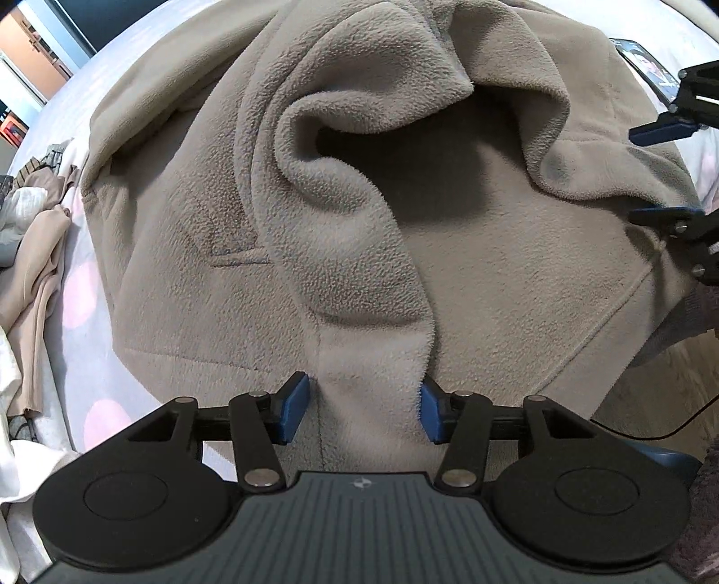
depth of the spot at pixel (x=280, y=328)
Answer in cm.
14.9
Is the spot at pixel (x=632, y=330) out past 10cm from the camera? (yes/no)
yes
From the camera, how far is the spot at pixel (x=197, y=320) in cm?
16.0
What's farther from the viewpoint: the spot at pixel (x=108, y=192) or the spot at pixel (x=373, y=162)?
spot at pixel (x=108, y=192)
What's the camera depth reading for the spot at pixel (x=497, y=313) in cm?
16.3
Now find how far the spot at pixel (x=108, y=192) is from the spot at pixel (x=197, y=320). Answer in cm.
16.4
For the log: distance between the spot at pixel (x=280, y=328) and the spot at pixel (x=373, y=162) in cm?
10.3
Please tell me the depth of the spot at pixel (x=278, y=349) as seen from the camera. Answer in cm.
14.9
